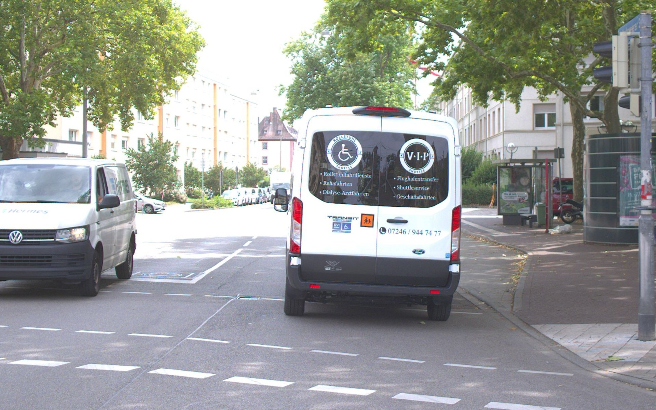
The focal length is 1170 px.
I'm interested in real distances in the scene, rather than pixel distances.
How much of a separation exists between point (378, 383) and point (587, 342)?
12.6ft

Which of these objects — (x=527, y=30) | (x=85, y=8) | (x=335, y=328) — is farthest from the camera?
(x=85, y=8)

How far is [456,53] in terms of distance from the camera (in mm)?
43731

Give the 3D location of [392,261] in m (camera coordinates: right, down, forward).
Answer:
(0.72, 0.65, 12.65)

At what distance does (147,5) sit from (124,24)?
1.31m

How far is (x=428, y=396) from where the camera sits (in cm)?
890

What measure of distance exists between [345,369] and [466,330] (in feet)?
12.7

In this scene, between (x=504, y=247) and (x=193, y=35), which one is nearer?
(x=504, y=247)

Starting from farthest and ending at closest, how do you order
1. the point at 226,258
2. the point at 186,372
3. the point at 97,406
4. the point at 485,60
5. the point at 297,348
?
the point at 485,60 > the point at 226,258 > the point at 297,348 > the point at 186,372 > the point at 97,406

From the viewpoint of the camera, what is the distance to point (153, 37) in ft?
173

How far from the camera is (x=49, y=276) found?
15736 mm

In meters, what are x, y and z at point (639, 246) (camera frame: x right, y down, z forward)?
(7.60, 1.09, 28.32)

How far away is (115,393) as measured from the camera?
8.60 meters

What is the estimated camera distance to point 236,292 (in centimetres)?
1728

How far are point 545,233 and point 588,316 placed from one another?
2324 centimetres

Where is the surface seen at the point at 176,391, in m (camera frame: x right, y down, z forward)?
(-1.12, 1.41, 8.75)

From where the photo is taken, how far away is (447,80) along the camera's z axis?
136 feet

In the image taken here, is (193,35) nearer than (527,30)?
No

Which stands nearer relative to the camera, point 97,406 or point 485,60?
point 97,406

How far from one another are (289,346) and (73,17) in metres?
49.1

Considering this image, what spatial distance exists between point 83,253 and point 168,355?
573cm

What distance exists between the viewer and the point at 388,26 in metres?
37.9

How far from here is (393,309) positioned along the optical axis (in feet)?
45.0
